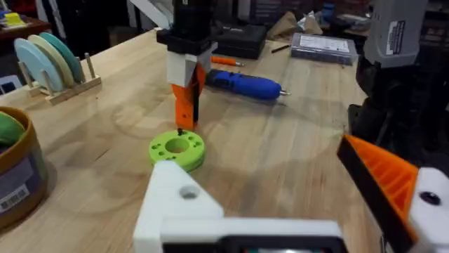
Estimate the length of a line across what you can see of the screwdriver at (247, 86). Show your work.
Actual size ~ 4.5 cm
Endpoints: (246, 95), (250, 75)
Size in the image = sqrt((250 - 246)**2 + (95 - 75)**2) = 20 px
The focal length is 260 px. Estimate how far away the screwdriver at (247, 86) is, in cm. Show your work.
Distance = focal length * actual size / size in the image = 260 * 4.5 / 20 = 58.5 cm
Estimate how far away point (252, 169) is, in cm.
39.6
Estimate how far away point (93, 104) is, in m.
0.525
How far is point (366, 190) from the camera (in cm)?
17.9
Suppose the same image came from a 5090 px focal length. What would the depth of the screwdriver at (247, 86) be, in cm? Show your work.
Distance = focal length * actual size / size in the image = 5090 * 4.5 / 20 = 1145.2 cm
